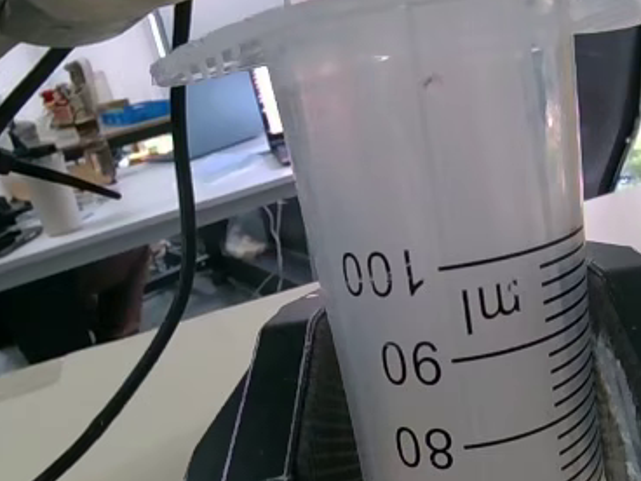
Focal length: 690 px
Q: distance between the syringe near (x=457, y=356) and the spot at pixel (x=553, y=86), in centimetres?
That's roughly 3.0cm.
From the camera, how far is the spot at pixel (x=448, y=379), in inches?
Roughly 2.8in.
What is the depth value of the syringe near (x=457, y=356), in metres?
Its depth is about 0.071m.
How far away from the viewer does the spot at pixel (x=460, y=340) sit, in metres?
Approximately 0.071m.
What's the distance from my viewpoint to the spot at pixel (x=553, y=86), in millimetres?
I'd say 71mm.
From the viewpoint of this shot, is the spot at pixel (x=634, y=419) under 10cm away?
Yes.
